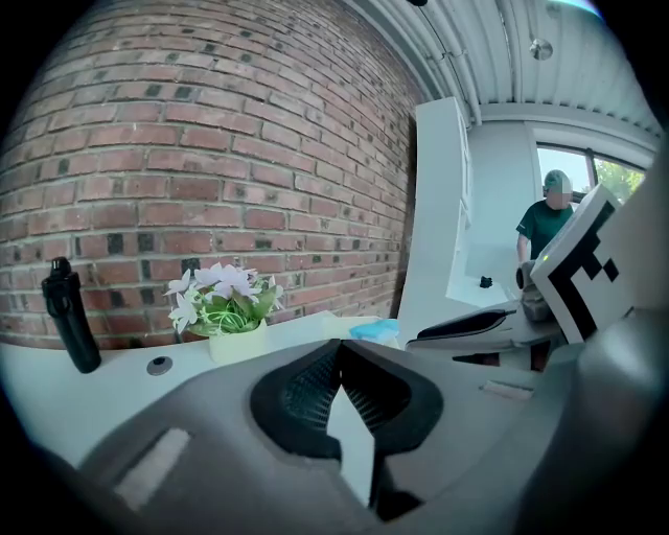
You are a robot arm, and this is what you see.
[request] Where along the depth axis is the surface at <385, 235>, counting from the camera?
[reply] roughly 75.3 cm
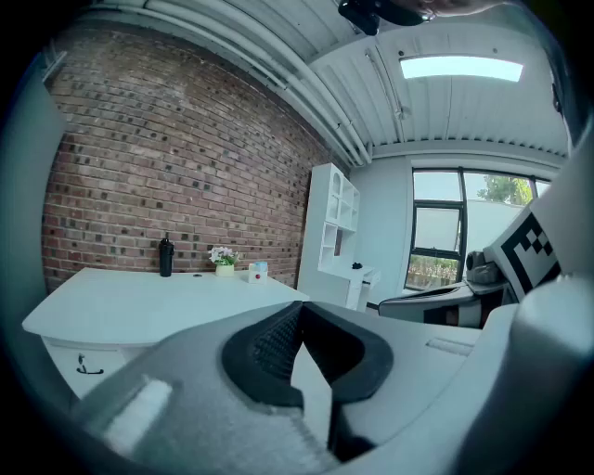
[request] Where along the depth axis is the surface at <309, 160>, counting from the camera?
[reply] roughly 157.0 cm
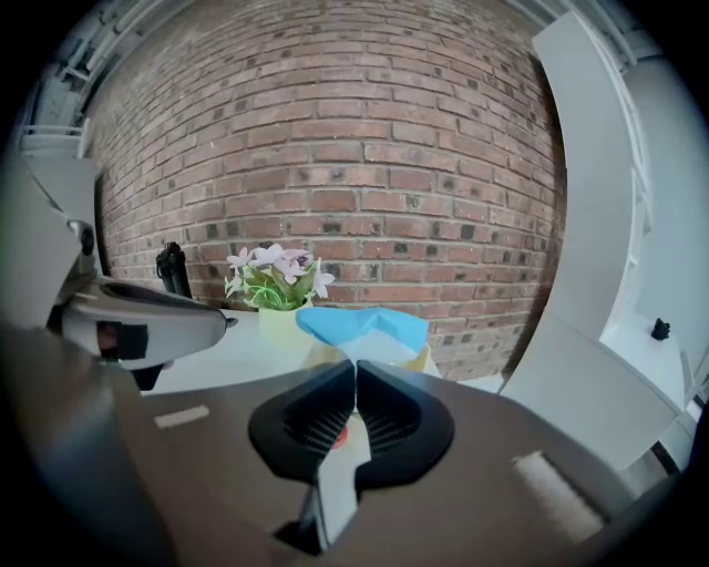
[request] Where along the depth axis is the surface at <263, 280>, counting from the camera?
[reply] roughly 28.5 cm
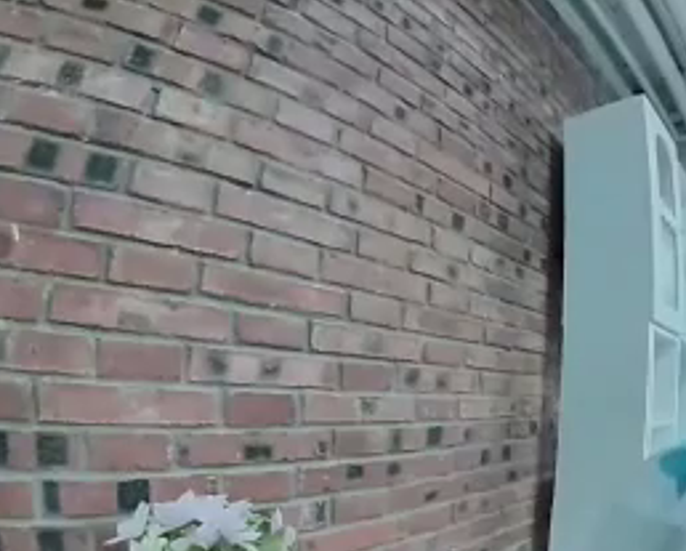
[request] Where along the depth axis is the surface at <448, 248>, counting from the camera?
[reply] roughly 83.0 cm
